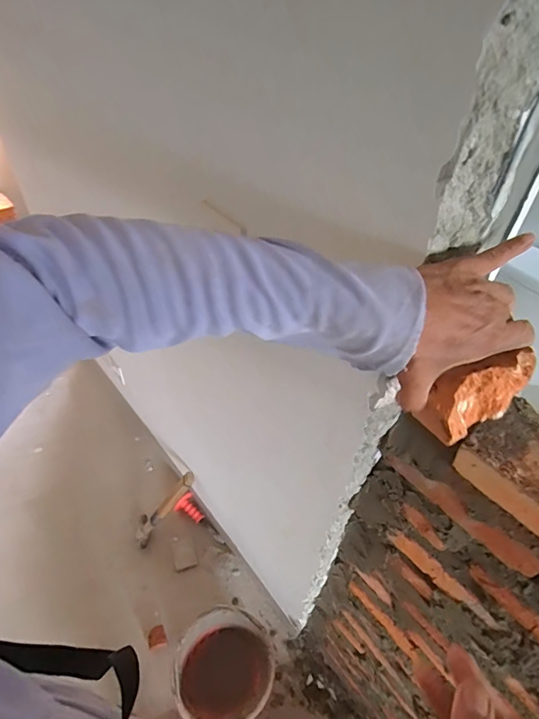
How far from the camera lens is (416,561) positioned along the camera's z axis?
1.872 ft

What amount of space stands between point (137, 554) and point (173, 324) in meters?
1.279

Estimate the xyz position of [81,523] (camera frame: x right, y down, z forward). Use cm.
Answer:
(-63.5, 55.5, 141.7)

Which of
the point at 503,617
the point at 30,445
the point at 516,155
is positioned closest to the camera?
the point at 516,155

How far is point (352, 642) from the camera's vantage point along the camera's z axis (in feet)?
3.004

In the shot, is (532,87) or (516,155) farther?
(516,155)

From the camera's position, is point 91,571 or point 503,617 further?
point 91,571

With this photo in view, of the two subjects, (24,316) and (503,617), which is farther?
(503,617)

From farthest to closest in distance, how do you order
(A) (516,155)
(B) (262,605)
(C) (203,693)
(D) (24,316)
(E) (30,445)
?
1. (E) (30,445)
2. (B) (262,605)
3. (C) (203,693)
4. (A) (516,155)
5. (D) (24,316)

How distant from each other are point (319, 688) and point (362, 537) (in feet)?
2.386

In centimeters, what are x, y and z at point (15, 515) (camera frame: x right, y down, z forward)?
(-83.1, 51.1, 136.9)

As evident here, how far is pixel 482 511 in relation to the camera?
17.01 inches

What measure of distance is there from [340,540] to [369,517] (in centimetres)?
13.8

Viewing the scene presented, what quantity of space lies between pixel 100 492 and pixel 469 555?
1320mm

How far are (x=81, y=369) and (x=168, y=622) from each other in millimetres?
885

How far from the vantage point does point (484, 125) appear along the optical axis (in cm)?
26.2

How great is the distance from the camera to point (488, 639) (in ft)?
1.698

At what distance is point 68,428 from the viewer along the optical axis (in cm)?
150.9

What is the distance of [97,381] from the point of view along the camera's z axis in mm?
1548

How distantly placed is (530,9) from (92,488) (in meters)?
1.605

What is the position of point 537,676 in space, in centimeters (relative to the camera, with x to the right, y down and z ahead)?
(30.4, 35.9, 47.4)

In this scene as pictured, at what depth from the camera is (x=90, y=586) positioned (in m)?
1.247

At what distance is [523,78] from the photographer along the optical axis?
24.9 centimetres
